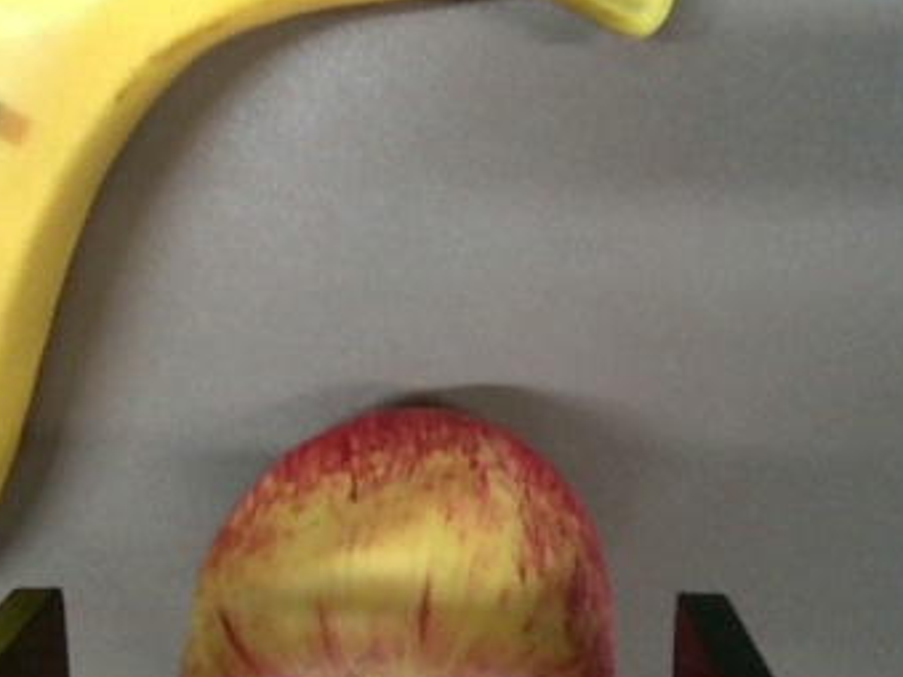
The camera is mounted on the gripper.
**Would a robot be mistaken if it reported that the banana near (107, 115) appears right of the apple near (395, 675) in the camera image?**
yes

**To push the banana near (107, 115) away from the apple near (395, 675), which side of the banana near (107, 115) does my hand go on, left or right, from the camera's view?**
right

